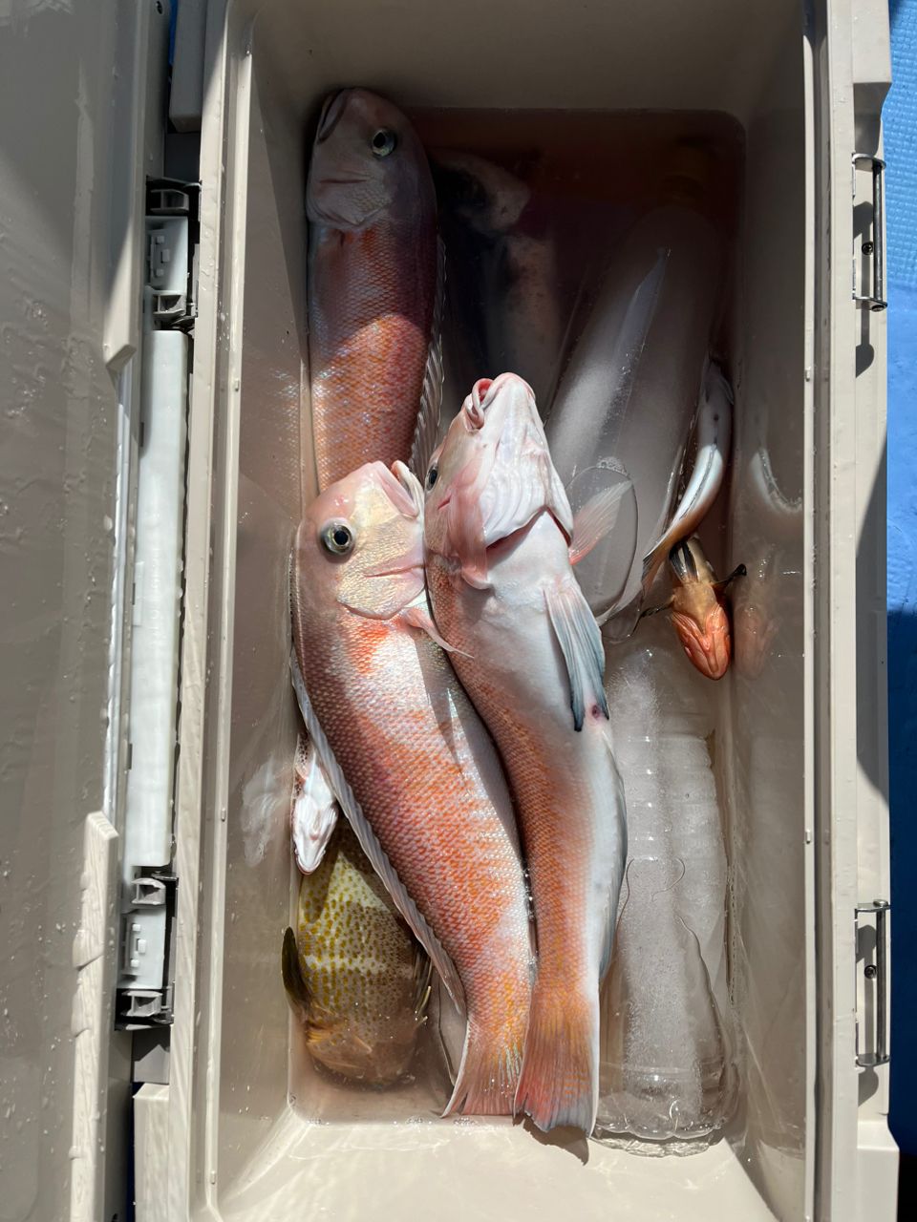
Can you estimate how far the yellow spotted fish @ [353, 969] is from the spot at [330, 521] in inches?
9.9 in

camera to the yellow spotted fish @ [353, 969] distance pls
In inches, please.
26.4 in

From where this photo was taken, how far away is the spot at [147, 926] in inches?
22.3 in

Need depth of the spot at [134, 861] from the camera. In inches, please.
22.3 in

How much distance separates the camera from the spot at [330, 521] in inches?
25.8 in

